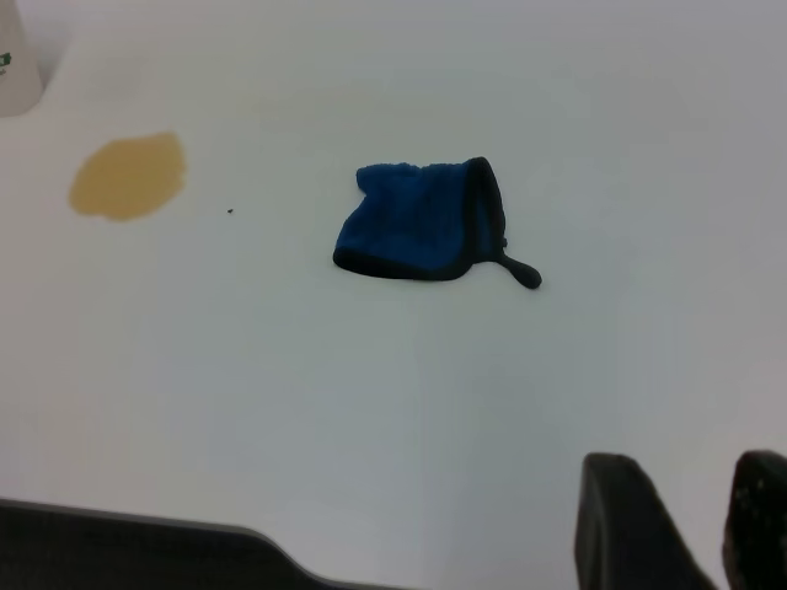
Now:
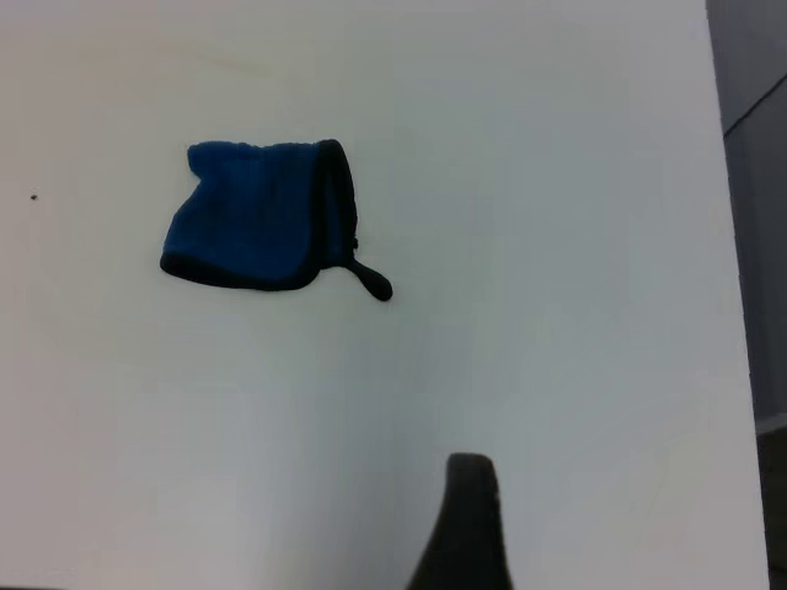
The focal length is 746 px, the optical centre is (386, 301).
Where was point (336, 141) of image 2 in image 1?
[484, 159]
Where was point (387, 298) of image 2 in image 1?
[536, 286]
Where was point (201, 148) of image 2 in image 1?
[367, 169]
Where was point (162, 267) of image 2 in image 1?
[335, 261]
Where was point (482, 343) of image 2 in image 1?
[634, 326]
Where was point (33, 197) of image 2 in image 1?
[230, 211]
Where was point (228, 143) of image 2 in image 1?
[390, 164]
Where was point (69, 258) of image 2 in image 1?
[257, 257]
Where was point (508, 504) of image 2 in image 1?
[674, 474]
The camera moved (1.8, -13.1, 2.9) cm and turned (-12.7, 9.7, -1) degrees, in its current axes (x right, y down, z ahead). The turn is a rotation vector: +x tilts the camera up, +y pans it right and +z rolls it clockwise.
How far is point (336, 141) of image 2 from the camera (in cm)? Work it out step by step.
Match in image 1: (484, 159)
Lens distortion: small
Corrected for the turn = (484, 159) rotated by (12.7, -9.7, 1) degrees = (363, -21)
Shift in y = -21 − 141 = -162 px
Pixels from centre = -21 − 301 = -322 px
Depth = (focal length × move down − pixels from centre × move ahead) / shift = (746 × (-13.1) − (-322) × 2.9) / (-162) = (-9772.6 − (-933.8)) / (-162) = -8838.8 / (-162) = 54.6 cm
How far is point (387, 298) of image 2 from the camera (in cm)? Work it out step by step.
Match in image 1: (536, 286)
Lens distortion: small
Corrected for the turn = (536, 286) rotated by (12.7, -9.7, 1) degrees = (411, 120)
Shift in y = 120 − 298 = -178 px
Pixels from centre = 120 − 301 = -181 px
Depth = (focal length × move down − pixels from centre × move ahead) / shift = (746 × (-13.1) − (-181) × 2.9) / (-178) = (-9772.6 − (-524.9)) / (-178) = -9247.7 / (-178) = 52.0 cm
